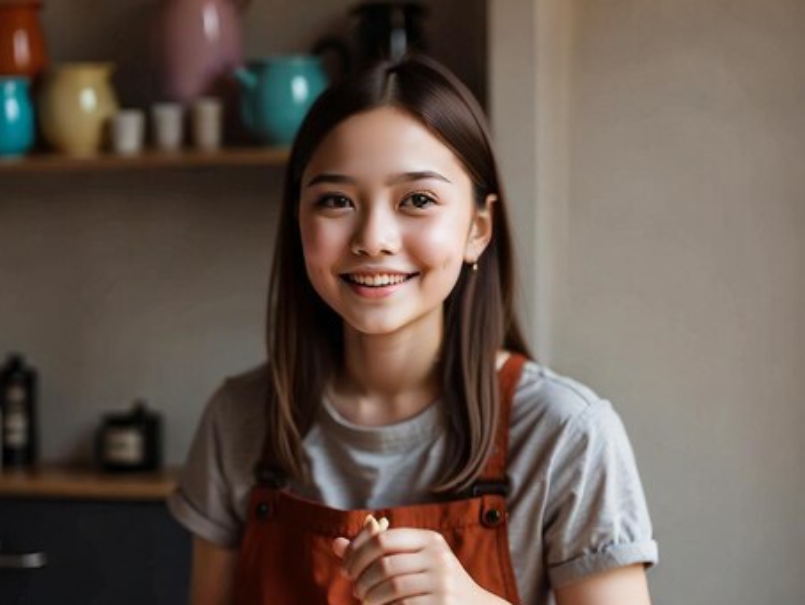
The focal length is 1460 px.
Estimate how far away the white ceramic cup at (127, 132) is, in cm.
297.1
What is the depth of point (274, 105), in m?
2.814
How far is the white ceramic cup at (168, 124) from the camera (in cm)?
293.2
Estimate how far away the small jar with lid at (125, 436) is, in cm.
304.7
